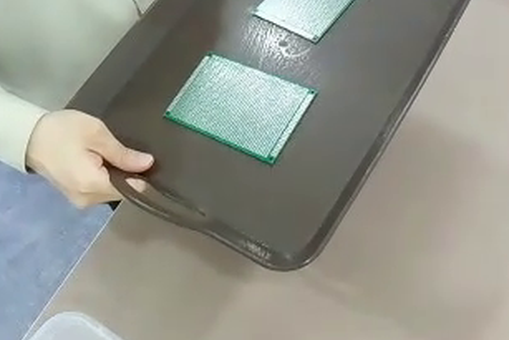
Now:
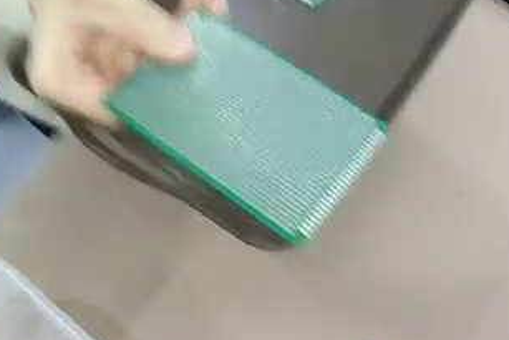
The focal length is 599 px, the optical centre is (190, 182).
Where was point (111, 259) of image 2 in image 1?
[193, 306]
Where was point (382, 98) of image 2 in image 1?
moved
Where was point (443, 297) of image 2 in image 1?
out of view
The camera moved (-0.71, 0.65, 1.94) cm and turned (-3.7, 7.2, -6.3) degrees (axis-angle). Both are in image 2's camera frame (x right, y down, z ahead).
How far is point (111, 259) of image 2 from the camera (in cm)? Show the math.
In image 1: (193, 306)
Lens distortion: small
Corrected for the turn = (193, 306) rotated by (3.7, -7.2, 6.3) degrees = (106, 263)
Parallax in x = 106 - 111 = -5 px, too small to triangulate
Estimated depth ≈ 61.6 cm
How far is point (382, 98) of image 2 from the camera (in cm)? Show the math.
In image 1: it moved, so can't triangulate
Estimated depth ≈ 44.5 cm
